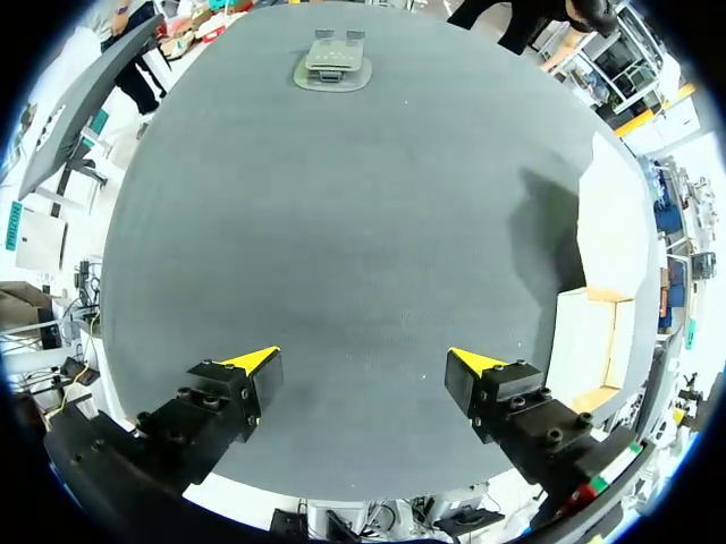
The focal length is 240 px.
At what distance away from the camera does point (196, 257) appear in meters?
0.163

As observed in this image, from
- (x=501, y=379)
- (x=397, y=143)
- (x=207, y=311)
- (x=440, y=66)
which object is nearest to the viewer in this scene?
(x=501, y=379)

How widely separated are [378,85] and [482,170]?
0.455 feet

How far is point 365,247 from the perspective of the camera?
0.179m

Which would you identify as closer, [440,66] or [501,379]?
[501,379]

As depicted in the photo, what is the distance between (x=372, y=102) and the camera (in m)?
0.195

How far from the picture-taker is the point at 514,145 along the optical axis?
0.210 m

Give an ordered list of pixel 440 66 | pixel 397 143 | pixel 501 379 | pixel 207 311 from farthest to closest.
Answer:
pixel 440 66 > pixel 397 143 > pixel 207 311 > pixel 501 379

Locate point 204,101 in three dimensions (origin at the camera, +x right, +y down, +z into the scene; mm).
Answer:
(-182, -187, 177)

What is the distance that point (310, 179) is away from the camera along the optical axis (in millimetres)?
180

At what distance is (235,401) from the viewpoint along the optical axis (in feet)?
0.205

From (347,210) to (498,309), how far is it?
15.4cm

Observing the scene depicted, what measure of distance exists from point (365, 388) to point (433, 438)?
0.284 feet

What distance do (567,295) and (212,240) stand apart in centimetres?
34.0

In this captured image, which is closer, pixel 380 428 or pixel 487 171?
pixel 380 428

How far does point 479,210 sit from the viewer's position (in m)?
0.193

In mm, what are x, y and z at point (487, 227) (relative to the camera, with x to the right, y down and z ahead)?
(109, -34, 193)

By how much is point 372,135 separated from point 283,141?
79 millimetres

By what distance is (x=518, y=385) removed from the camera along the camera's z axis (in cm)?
6.1

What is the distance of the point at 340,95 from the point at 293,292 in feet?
0.628

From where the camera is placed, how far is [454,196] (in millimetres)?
192

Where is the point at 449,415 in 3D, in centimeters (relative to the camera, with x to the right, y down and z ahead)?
(7.5, 13.2, 17.2)

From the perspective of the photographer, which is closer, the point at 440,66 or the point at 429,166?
the point at 429,166
